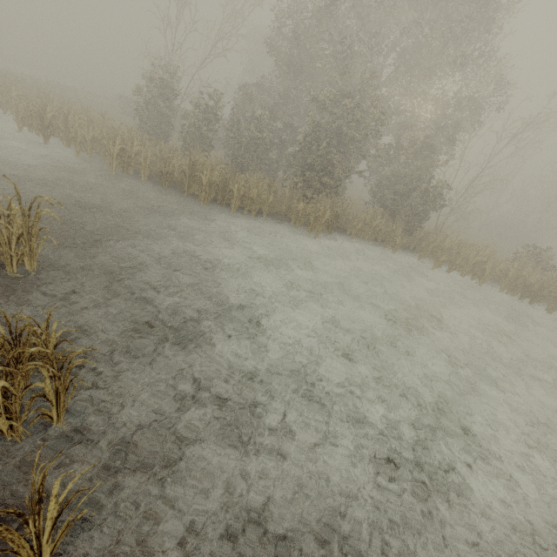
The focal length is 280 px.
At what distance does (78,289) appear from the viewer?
19.6ft

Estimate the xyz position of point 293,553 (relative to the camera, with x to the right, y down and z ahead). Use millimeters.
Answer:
(179, 3235, 3281)

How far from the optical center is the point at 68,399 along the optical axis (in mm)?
3613

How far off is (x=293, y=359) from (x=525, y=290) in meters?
15.9

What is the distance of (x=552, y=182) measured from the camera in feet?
97.5

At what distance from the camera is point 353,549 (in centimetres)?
349

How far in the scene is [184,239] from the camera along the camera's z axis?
9625mm

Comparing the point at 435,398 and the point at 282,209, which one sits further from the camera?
the point at 282,209

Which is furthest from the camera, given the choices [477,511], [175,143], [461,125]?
[175,143]

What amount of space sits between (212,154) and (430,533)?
28.3m

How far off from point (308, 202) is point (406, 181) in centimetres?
702

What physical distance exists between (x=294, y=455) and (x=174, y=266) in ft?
18.8

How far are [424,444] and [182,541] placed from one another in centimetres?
438

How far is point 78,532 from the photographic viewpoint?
289cm

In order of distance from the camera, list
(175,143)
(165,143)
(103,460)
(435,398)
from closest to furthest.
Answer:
(103,460)
(435,398)
(165,143)
(175,143)

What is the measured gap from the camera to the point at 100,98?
32.6 metres

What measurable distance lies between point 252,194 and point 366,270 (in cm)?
672

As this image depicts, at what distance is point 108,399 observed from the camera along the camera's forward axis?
4.15 metres

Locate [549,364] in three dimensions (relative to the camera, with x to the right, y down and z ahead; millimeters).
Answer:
(9537, 3016, 9797)

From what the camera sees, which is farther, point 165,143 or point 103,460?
point 165,143

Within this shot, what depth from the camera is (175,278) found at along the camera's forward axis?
7.41m
